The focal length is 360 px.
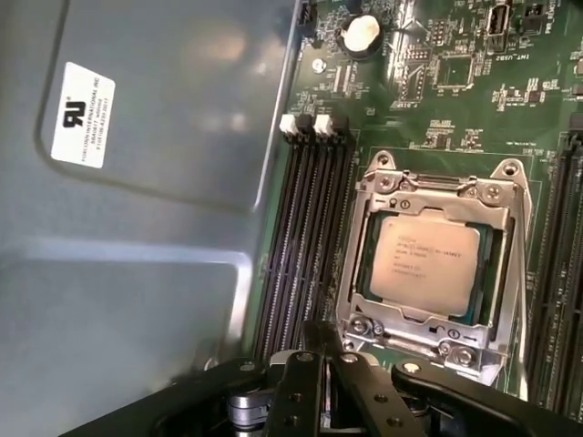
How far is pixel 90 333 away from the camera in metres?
0.130

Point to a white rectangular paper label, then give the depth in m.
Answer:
(83, 127), 0.114 m

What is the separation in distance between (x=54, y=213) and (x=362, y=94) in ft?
0.492

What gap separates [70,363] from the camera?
0.412 feet

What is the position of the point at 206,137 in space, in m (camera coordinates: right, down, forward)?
(-0.039, -0.039, 0.162)

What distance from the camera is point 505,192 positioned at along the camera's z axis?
0.490 feet

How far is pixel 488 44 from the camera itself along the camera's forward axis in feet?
0.532

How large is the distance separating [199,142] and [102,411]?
0.380 ft

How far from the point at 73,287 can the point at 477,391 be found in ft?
0.420

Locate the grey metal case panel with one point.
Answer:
[146, 273]

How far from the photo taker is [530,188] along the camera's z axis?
0.149 meters

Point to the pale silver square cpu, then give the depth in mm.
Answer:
(426, 266), 157 mm

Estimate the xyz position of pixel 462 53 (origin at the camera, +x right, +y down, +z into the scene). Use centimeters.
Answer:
(8.0, -8.0, 16.7)

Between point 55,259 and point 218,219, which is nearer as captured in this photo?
point 55,259

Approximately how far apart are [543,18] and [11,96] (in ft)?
0.656

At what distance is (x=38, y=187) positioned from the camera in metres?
0.105

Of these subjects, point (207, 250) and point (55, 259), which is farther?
point (207, 250)

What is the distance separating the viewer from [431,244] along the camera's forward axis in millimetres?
158

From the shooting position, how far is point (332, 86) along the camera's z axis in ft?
0.646
